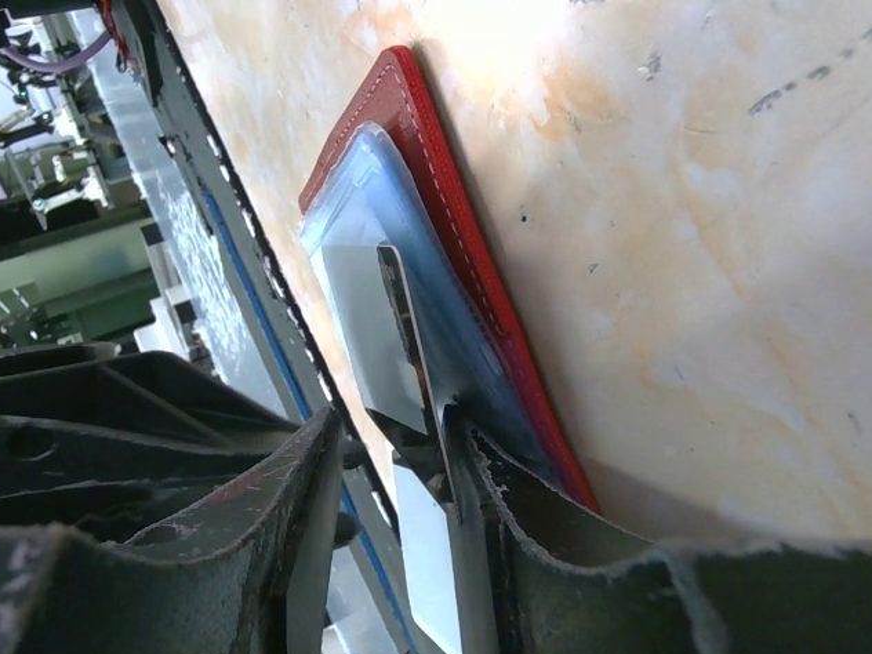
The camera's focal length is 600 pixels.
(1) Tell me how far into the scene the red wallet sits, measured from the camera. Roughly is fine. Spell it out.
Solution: one hundred eighteen millimetres
